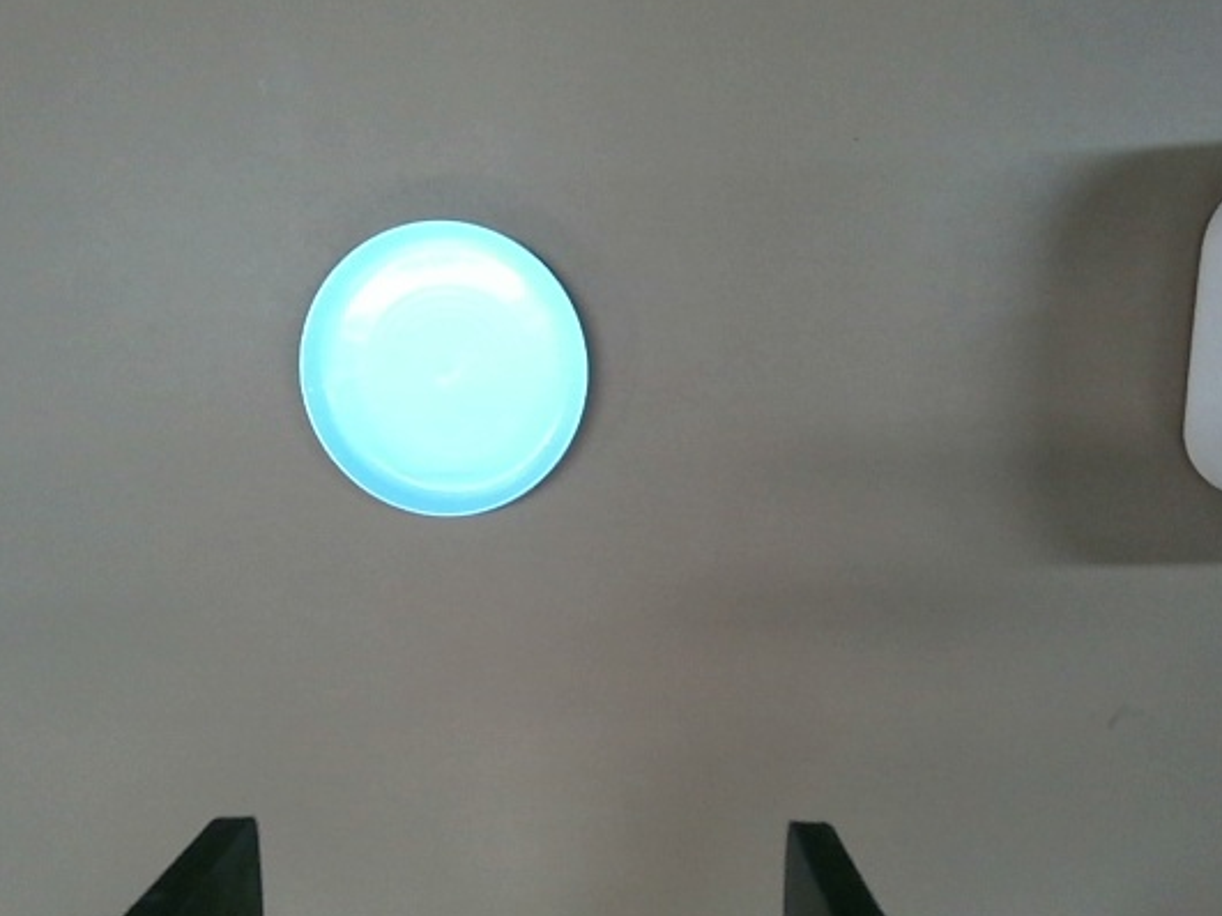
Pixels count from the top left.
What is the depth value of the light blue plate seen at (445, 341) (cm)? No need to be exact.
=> The distance from the camera to the light blue plate seen at (445, 341) is 58 cm.
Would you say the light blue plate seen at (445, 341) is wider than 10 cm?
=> Yes
